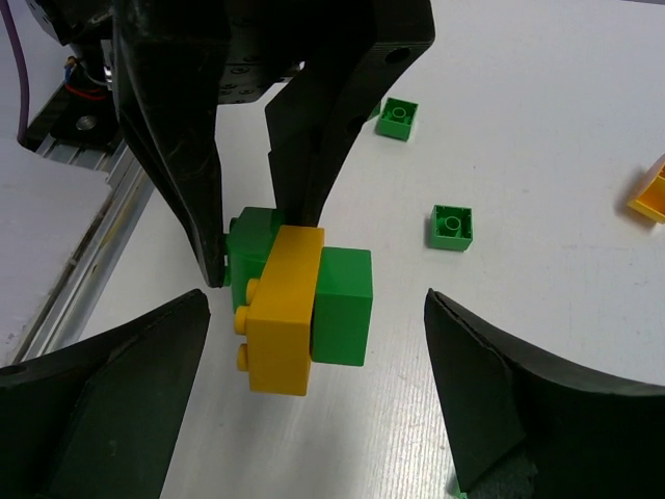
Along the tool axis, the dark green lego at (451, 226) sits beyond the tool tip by 0.162 m.
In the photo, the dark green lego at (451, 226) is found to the right of the gripper.
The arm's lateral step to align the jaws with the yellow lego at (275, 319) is 0.010 m left.
